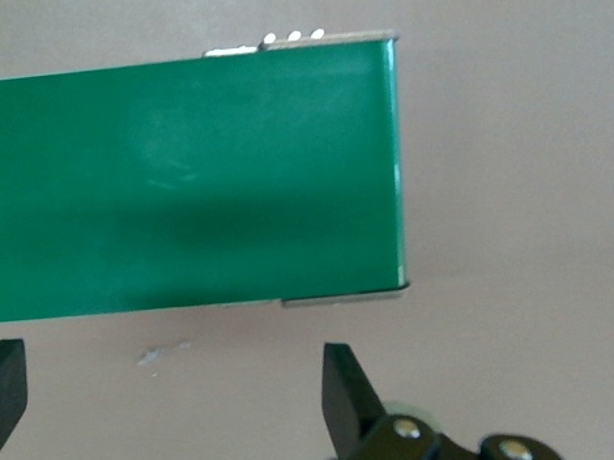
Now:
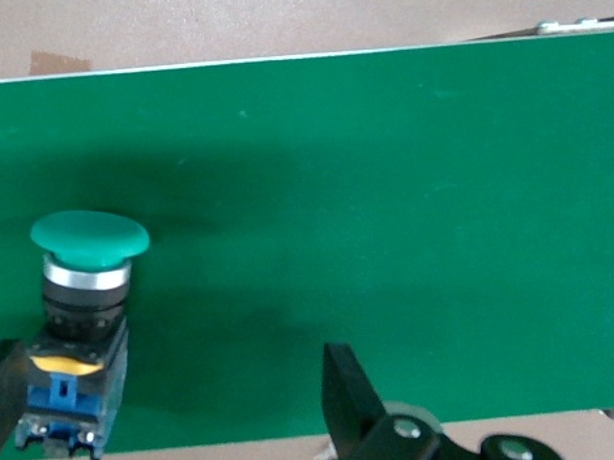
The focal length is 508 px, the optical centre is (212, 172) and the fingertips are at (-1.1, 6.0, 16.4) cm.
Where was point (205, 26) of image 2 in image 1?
[41, 55]
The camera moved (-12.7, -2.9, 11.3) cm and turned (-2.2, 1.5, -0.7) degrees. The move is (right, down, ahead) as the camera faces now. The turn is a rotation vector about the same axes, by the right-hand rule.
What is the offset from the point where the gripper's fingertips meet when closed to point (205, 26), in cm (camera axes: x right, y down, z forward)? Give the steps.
Same point in image 1: (41, 55)
Lens distortion: small
With the camera's turn undone = (41, 55) rotated by (2.2, -1.5, 0.7) degrees = (26, 31)
Shift in x = 26 - 205 = -179 px
Pixels from centre = 26 - 212 = -186 px
Depth = (focal length * move right - pixels from centre * move ahead) / shift = (508 * (-12.7) - (-186) * 11.3) / (-179) = (-6451.6 - (-2101.8)) / (-179) = -4349.8 / (-179) = 24.3 cm
Right of the camera = (x - centre x) * depth / focal length = (205 - 212) * 24.3 / 508 = -0.3 cm
Down from the camera = (y - centre y) * depth / focal length = (26 - 172) * 24.3 / 508 = -7.0 cm
Offset = (right, down, depth) - fingertips = (-0.3, -7.0, 24.3) - (-1.1, 6.0, 16.4) = (0.8, -13.0, 7.9) cm
Between the fingers? no
